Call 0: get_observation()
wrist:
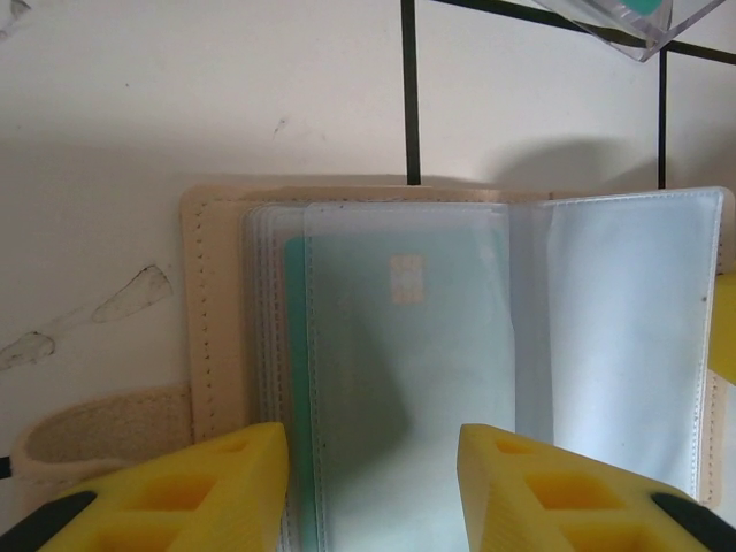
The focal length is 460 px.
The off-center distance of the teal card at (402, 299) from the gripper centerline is 0.7cm right.
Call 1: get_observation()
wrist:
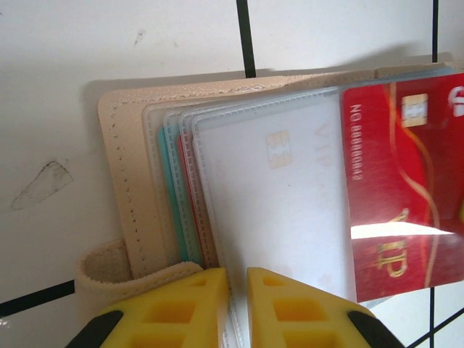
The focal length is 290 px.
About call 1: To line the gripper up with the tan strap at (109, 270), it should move 3.6cm left and 1.3cm up.
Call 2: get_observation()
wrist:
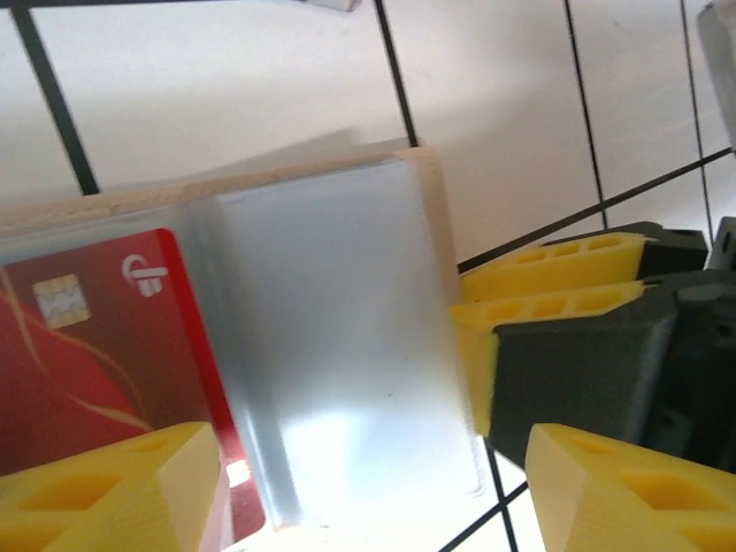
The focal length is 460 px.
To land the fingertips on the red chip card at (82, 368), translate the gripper 6.7cm left, 0.8cm up and 1.4cm forward.
